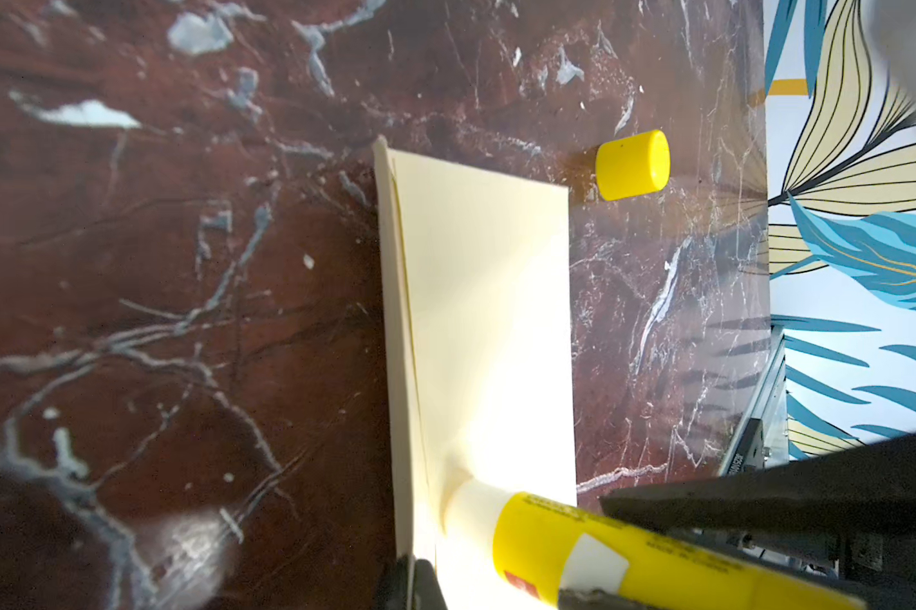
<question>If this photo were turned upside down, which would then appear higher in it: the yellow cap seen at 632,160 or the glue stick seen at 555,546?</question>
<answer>the glue stick</answer>
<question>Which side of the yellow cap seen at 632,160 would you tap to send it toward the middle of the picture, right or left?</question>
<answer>right</answer>
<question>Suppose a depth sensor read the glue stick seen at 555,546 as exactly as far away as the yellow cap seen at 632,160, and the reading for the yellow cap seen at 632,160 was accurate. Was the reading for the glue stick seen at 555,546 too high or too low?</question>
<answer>too high</answer>
